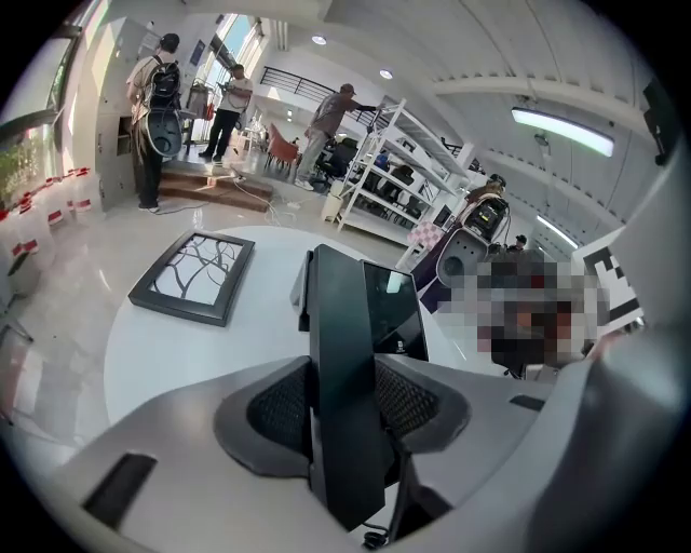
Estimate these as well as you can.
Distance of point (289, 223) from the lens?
About 1.909 m
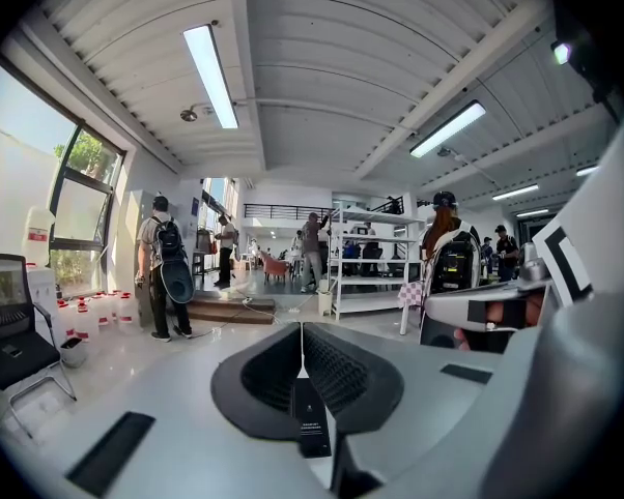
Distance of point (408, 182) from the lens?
About 3.464 m
